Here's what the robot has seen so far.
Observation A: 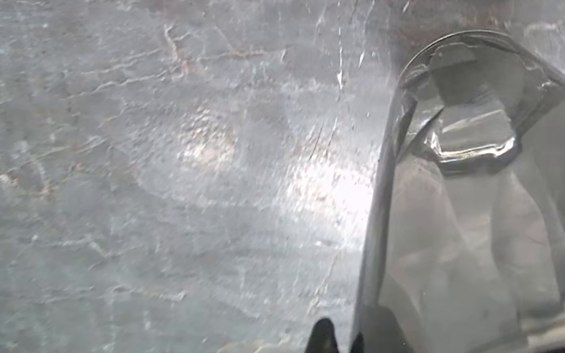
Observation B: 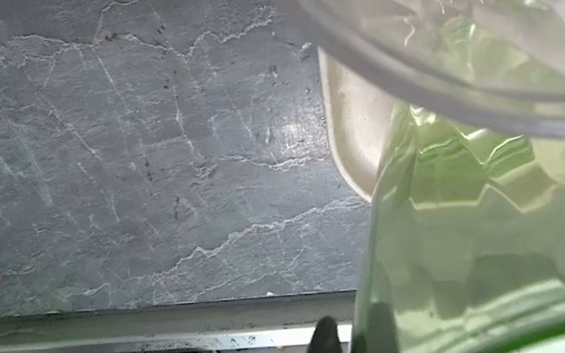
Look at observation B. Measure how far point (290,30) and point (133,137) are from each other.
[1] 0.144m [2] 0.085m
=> [2] 0.085m
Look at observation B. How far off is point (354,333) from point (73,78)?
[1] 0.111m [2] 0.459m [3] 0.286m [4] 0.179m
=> [4] 0.179m
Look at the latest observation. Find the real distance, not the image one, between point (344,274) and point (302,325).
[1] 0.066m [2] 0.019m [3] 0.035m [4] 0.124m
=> [3] 0.035m
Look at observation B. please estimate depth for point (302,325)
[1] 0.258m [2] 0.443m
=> [1] 0.258m
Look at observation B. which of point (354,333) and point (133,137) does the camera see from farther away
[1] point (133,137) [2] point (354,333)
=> [1] point (133,137)
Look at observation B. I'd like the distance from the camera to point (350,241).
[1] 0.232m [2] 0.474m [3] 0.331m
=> [1] 0.232m
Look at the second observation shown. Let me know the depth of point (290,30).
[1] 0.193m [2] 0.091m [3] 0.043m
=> [1] 0.193m
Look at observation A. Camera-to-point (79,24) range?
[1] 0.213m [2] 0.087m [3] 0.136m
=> [1] 0.213m
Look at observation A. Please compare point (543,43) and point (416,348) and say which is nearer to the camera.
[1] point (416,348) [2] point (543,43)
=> [1] point (416,348)
